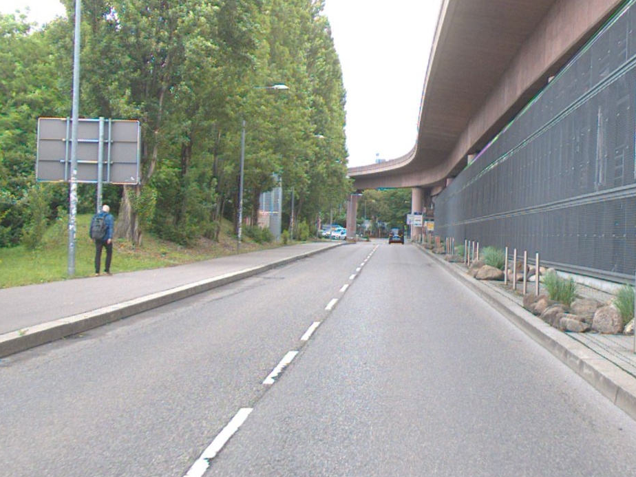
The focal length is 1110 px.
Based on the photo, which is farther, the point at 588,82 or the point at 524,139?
the point at 524,139

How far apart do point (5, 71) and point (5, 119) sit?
200 inches

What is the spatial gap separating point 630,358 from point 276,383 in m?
3.89

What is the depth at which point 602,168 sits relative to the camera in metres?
26.8

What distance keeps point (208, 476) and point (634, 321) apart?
30.8ft

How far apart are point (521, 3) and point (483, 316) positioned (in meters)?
25.9

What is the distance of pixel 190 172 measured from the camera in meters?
52.9

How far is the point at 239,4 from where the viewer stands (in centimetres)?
4416

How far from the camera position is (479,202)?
228 feet

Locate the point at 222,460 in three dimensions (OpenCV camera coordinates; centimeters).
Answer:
(-64, 144, 769)

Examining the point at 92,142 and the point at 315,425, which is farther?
the point at 92,142

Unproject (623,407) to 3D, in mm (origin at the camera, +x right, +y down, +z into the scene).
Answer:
(2722, 1442, 9712)

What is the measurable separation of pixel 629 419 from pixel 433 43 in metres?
50.6

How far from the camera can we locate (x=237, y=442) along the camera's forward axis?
27.1 feet

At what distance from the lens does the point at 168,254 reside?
4434 centimetres

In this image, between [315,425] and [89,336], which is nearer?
[315,425]

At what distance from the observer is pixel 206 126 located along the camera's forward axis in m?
51.1

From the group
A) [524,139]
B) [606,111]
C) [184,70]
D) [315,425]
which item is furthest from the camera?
[524,139]

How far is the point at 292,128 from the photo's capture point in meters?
71.7

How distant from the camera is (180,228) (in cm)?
5281

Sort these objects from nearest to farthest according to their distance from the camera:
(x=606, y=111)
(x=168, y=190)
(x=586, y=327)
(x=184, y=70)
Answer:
(x=586, y=327), (x=606, y=111), (x=184, y=70), (x=168, y=190)

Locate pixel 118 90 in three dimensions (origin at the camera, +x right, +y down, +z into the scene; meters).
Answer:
(-6.97, -4.98, 40.28)

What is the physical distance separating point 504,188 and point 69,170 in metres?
23.8
